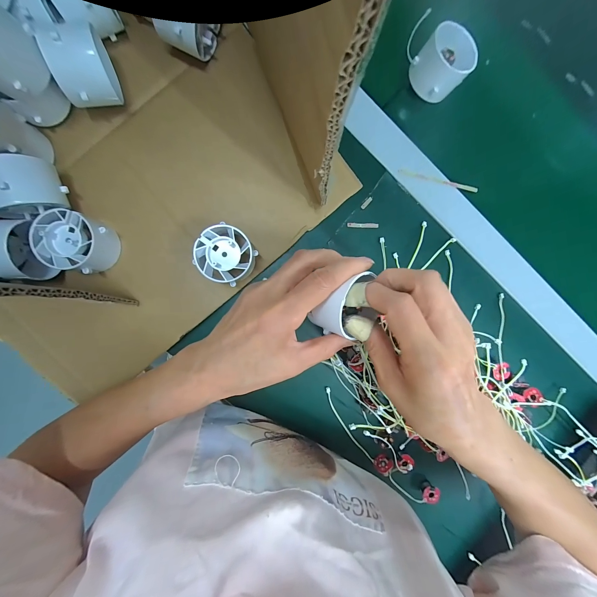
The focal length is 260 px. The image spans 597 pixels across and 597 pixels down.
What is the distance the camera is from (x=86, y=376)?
0.859 ft

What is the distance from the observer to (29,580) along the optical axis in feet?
0.41

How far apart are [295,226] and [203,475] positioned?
0.21 meters

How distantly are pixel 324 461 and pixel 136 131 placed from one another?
1.105ft

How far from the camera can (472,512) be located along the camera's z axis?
0.31m

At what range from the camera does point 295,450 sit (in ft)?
0.70

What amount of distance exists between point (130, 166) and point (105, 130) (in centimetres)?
3.8

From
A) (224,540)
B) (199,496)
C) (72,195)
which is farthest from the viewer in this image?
(72,195)

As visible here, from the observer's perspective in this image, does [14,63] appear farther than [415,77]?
No

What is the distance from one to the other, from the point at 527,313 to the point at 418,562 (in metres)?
0.27

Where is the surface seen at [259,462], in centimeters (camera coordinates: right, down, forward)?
(-2.8, 11.9, 18.6)

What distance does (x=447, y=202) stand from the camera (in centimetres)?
27.6

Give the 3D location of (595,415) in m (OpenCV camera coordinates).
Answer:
(0.345, 0.135, 0.298)

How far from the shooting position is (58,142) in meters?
0.23

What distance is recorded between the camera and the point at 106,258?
226 mm

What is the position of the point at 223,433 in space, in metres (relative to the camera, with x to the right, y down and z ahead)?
(-0.059, 0.105, 0.201)

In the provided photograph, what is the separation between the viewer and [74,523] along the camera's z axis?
16.5 cm

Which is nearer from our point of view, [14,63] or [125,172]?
[14,63]

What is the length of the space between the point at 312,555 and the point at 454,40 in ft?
1.37

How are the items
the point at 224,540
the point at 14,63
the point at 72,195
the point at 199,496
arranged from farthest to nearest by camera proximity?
the point at 72,195
the point at 14,63
the point at 199,496
the point at 224,540

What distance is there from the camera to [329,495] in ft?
0.58

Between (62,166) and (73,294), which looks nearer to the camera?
(73,294)

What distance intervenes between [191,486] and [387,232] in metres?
0.27
